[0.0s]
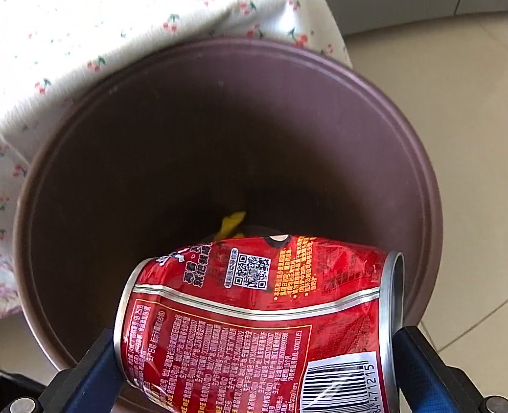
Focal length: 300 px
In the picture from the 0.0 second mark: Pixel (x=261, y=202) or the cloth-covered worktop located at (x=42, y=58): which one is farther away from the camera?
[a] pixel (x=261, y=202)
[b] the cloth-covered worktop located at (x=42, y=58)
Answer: [a]
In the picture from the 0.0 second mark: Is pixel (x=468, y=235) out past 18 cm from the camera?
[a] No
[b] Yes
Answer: [b]
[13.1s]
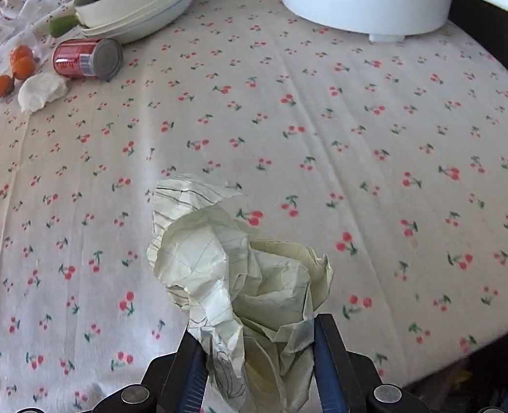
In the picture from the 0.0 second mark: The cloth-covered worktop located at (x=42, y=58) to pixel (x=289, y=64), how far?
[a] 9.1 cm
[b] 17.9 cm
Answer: [b]
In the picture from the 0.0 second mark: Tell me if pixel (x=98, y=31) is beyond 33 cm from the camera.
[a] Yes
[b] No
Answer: [b]
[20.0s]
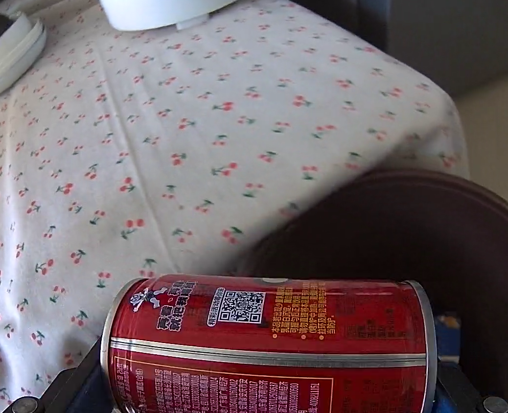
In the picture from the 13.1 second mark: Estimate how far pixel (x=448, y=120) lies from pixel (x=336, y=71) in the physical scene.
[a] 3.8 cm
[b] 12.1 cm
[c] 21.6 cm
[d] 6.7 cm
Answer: [b]
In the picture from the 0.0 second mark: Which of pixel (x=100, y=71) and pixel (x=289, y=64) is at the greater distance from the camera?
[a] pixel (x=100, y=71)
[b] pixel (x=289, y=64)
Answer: [b]
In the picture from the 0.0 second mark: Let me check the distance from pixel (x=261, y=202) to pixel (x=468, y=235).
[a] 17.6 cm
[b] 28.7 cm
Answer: [b]
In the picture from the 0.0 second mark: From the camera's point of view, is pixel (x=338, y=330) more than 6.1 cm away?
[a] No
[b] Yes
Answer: [b]
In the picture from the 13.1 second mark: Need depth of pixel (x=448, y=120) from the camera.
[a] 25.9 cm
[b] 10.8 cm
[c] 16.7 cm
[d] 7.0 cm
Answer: [a]
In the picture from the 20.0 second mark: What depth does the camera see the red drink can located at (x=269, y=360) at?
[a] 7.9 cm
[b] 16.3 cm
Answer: [a]
